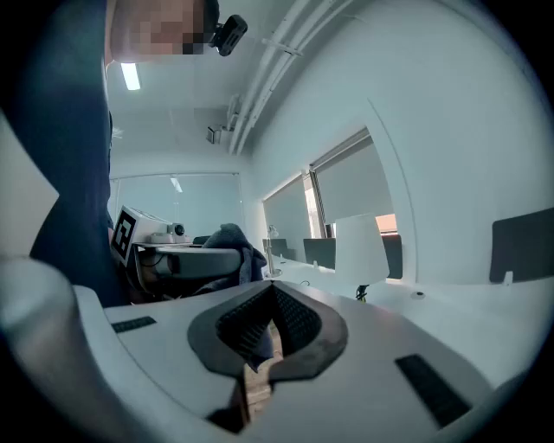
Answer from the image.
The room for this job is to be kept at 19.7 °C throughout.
Camera distance of the lamp @ (358, 246)? -> around 11.5 in
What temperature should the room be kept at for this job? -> The room should be kept at 19.7 °C.
what is distance of the cloth @ (231, 242) to the camera -> around 5.7 in
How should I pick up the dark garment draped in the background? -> Grip a fold and lift gently.
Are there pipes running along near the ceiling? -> Yes, pale pipes run along near the ceiling.
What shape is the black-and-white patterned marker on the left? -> The marker is square, though it looks tilted in this view.
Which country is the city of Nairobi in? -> Kenya
What's the range from the camera to point (167, 139)? -> around 76.0 in
